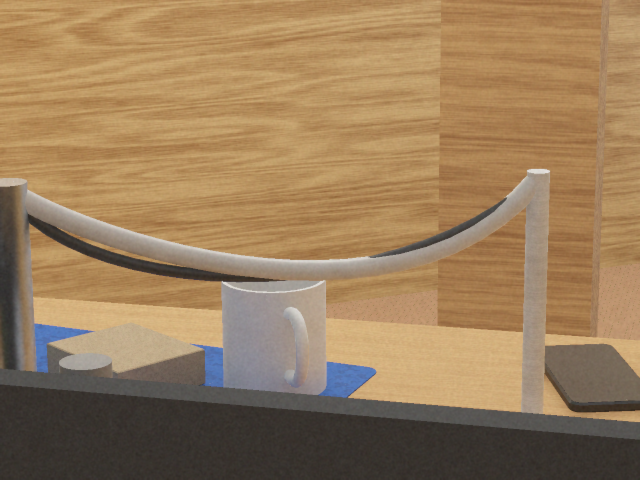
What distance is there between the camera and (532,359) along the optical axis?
42.64 inches

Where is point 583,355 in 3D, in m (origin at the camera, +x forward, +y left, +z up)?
(1.374, -0.220, -0.096)

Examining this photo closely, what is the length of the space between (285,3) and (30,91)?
2.142 feet

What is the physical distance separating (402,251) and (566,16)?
1800 millimetres

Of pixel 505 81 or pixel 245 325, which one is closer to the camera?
pixel 245 325

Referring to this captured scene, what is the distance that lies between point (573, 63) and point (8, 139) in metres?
1.497

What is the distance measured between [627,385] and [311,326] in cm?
25.4

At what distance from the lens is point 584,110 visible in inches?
110.33

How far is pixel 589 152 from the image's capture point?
2.818 m

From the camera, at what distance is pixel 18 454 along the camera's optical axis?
73.8 centimetres

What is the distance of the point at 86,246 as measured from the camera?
3.308ft

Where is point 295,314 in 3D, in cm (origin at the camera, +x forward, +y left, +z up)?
(125.1, 1.9, -5.7)

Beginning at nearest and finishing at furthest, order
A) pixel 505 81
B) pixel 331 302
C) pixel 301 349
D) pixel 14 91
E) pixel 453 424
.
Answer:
pixel 453 424
pixel 301 349
pixel 505 81
pixel 14 91
pixel 331 302

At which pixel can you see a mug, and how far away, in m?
(274, 336), 1.273 m

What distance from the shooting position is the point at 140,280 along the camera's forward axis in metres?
3.966

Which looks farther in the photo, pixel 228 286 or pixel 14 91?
pixel 14 91

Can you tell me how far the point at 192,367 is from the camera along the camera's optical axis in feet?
4.327

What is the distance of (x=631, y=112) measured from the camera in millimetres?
4429
